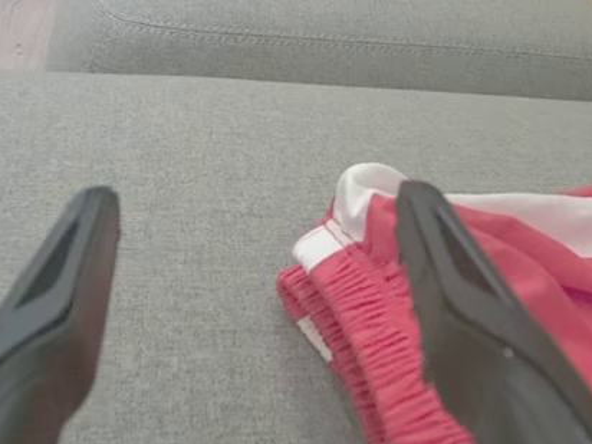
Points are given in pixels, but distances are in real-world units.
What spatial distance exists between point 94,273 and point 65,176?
0.732 feet

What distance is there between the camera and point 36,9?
1309 mm

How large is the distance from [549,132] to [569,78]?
269mm

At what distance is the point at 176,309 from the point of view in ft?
0.804

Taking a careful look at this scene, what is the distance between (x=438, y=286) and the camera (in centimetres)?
8.8

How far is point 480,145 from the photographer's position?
14.85 inches

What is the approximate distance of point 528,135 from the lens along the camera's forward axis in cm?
39.6

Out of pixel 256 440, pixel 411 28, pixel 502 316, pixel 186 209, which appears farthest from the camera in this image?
pixel 411 28

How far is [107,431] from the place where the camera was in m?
0.206

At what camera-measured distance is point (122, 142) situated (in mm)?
329

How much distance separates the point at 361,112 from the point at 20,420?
0.341 metres

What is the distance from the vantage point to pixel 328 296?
205 millimetres

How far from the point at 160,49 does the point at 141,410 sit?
15.39 inches

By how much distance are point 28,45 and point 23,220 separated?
1.030 metres

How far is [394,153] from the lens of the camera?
0.357 meters

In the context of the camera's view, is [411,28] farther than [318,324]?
Yes

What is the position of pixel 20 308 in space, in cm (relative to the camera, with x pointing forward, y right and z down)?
(8.0, -3.2, 1.0)

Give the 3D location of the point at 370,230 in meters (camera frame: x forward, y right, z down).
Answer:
(0.206, 0.021, 0.002)

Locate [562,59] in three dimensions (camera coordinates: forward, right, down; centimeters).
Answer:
(63.6, 24.0, -14.7)

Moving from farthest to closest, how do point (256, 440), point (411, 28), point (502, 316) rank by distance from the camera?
point (411, 28)
point (256, 440)
point (502, 316)

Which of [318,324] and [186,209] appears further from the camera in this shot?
[186,209]

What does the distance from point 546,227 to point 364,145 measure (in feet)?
0.393
